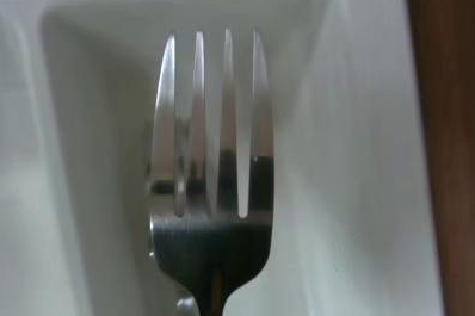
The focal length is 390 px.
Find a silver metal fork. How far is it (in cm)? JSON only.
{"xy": [209, 252], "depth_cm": 8.8}
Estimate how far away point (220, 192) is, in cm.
8.9
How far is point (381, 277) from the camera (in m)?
0.137
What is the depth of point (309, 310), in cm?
17.9
